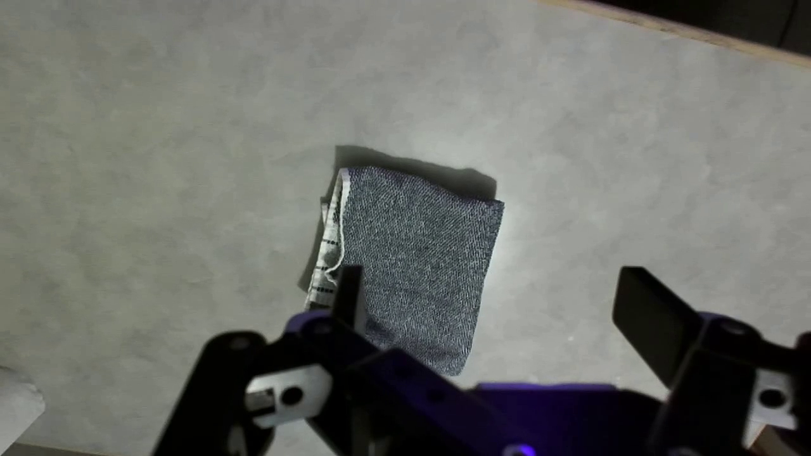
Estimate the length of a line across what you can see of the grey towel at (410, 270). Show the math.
Real size ≈ 19.8 cm
Edge pixels: (321, 249), (481, 287)
Apparent size = √((481 - 321)² + (287 - 249)²) = 164 px
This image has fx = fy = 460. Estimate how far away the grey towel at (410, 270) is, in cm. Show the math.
Depth = focal length · real size / apparent size = 460 · 19.8 / 164 = 55.5 cm
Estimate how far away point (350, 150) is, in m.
0.531
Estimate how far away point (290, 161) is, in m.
0.534
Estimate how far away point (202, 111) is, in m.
0.509
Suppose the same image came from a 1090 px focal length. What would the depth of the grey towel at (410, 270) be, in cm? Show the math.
Depth = focal length · real size / apparent size = 1090 · 19.8 / 164 = 131.6 cm
